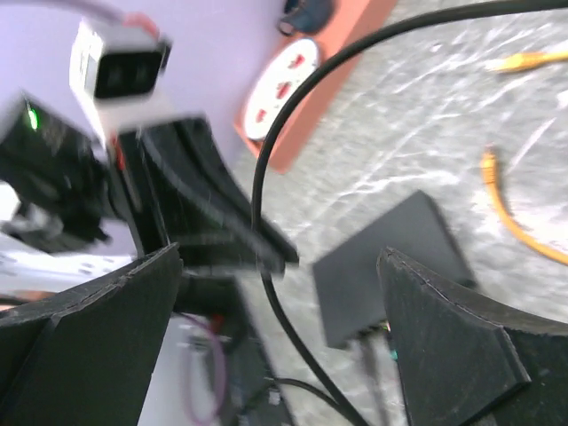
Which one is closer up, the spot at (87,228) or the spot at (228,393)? The spot at (87,228).
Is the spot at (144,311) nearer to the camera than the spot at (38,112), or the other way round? The spot at (144,311).
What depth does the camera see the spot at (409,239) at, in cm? Around 33.0 cm.
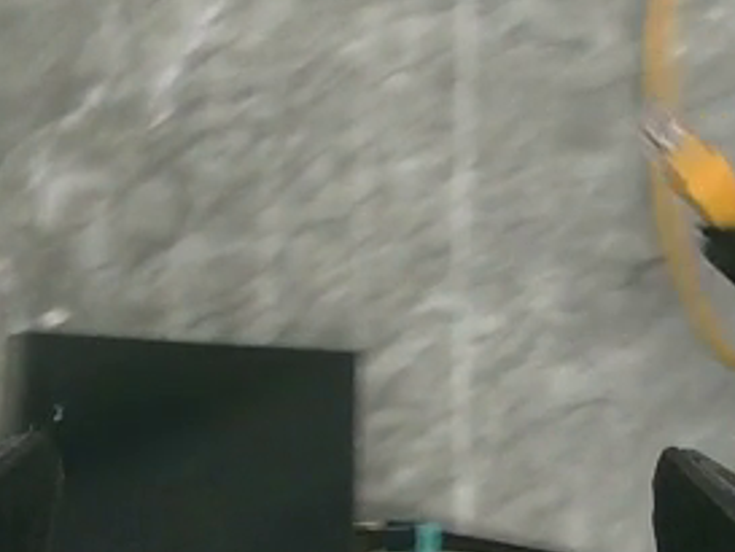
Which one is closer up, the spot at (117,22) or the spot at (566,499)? The spot at (117,22).
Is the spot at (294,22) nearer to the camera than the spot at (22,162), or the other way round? The spot at (22,162).
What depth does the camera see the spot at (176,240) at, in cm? Around 32.0 cm.
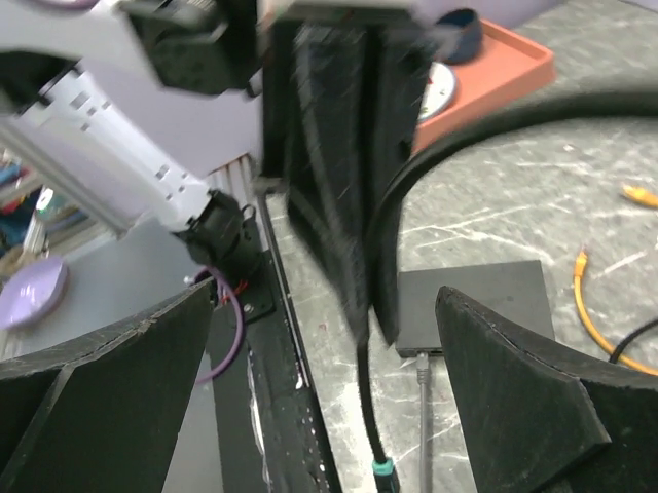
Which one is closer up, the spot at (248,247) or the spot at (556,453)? The spot at (556,453).
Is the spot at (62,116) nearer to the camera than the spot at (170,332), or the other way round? The spot at (170,332).
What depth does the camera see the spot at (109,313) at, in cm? Around 68.8 cm.
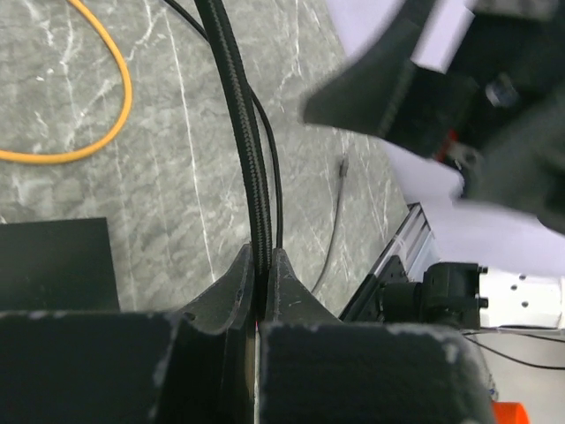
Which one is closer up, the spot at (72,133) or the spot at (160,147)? The spot at (72,133).
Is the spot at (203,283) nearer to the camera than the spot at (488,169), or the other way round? The spot at (488,169).
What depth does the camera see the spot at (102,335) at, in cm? Around 3.3 cm.
